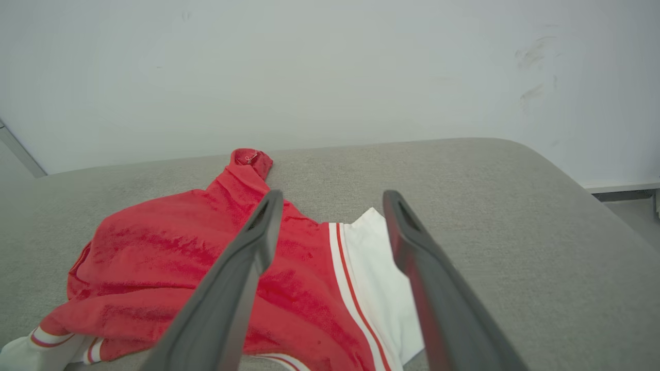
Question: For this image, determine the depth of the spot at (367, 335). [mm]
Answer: 200 mm.

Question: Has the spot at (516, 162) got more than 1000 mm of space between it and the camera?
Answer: No.

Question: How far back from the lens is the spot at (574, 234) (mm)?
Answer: Somewhere near 266 mm.

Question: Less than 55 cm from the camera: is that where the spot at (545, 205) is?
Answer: Yes.

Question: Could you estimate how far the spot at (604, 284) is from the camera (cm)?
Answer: The depth is 21.8 cm.

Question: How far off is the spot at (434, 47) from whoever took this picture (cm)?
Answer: It's about 52.5 cm away.

